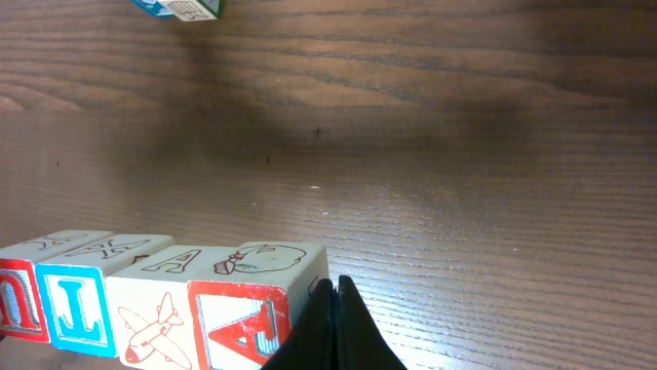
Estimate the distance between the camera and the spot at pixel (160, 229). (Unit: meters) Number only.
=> 0.244
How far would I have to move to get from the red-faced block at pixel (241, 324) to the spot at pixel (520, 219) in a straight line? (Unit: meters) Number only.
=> 0.154
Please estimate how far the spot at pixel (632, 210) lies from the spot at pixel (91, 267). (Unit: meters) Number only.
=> 0.227
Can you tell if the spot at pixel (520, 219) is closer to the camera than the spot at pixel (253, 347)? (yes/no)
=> no
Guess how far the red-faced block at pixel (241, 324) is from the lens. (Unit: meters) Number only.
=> 0.083
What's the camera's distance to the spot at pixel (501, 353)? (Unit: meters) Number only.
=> 0.172
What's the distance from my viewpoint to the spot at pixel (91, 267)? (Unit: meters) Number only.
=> 0.098
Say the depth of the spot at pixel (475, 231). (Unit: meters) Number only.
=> 0.180
